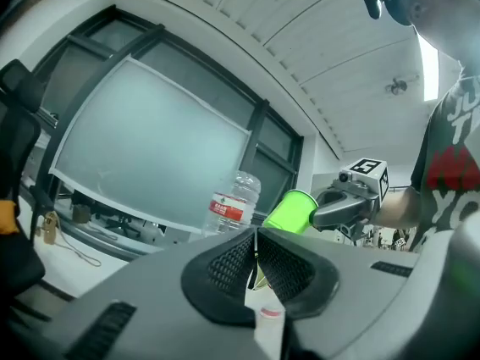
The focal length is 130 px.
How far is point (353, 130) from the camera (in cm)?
200.7
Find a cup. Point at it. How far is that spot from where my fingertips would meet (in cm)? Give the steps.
Where the fingertips would meet: at (262, 227), depth ≈ 11.0 cm
Cup: at (291, 209), depth ≈ 17.7 cm
Ahead = object depth - fingertip depth = 17.7 - 11.0 = 6.7 cm
Right of the fingertips ≈ 4.7 cm
Down from the fingertips ≈ 0.6 cm
Straight-line distance = sqrt(ahead^2 + right^2 + down^2) = sqrt(6.7^2 + 4.7^2 + 0.6^2) = 8.2 cm
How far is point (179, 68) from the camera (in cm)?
113.7
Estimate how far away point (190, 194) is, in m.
1.118
